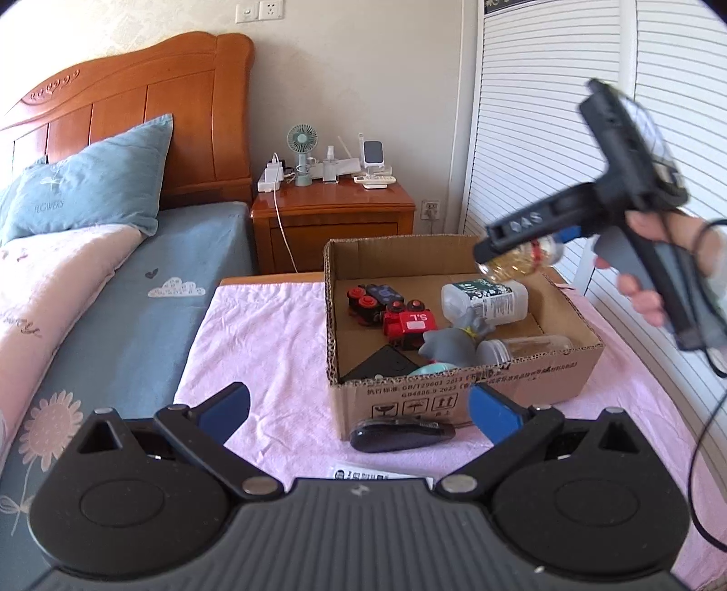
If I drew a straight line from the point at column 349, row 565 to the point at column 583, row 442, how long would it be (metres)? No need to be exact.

Roughly 0.06 m in a straight line.

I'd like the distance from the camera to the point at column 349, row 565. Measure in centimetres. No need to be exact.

Roughly 4 cm from the viewpoint.

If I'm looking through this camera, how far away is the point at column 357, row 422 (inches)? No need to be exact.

Somewhere near 10 in.

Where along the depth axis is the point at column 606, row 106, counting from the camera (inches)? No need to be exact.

About 5 in from the camera.

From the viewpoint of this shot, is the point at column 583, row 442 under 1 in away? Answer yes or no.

no

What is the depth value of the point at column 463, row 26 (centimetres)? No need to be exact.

Estimated at 93 cm.

